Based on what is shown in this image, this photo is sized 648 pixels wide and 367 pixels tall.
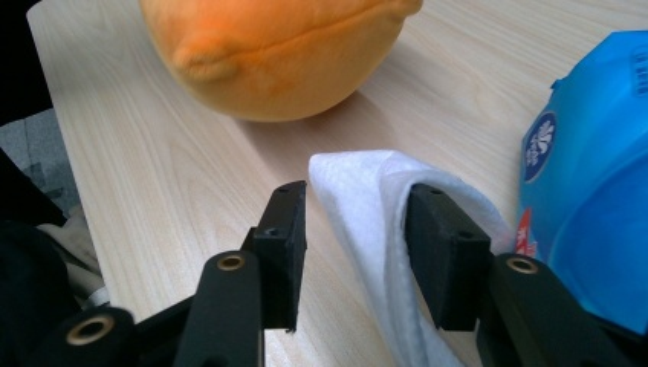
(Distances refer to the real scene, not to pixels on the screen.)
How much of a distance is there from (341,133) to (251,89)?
0.09 m

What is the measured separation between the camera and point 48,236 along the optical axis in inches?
12.45

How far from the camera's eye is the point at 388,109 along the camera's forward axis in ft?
0.71

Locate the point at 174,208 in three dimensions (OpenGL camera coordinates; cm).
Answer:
(-9.1, -1.6, -20.4)

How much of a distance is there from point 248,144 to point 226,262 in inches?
6.37

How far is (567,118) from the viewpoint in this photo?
0.415ft

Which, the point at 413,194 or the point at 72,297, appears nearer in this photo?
the point at 413,194

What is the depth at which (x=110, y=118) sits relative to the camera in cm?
26.3

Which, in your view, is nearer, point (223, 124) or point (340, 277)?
point (340, 277)

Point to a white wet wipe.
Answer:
(382, 230)

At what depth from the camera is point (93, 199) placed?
0.22 metres

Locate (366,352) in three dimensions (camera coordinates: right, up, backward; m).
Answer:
(0.018, -0.073, -0.143)

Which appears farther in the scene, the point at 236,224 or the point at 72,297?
the point at 72,297

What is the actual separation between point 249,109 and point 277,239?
0.300ft

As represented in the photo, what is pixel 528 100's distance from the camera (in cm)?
20.1

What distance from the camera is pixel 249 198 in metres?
0.20

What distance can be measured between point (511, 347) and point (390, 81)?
0.644 feet

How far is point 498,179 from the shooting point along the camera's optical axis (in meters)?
0.18
